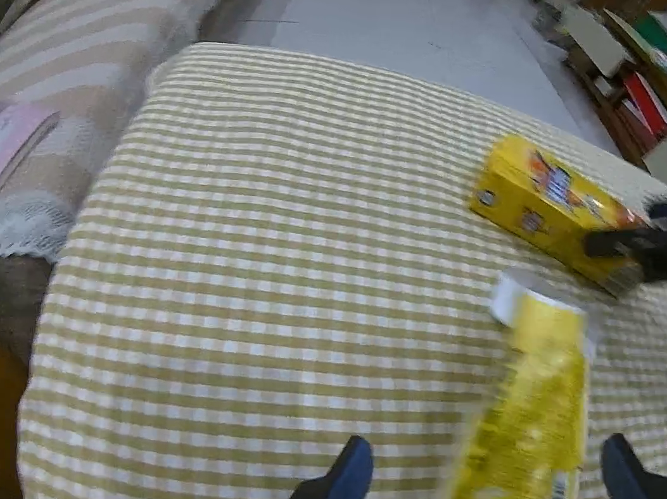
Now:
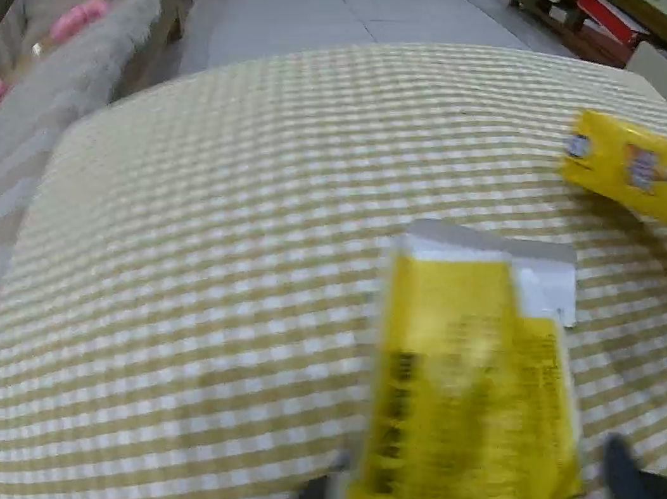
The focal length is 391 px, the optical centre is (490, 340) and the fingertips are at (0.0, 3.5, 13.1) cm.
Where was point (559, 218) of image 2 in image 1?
[580, 288]
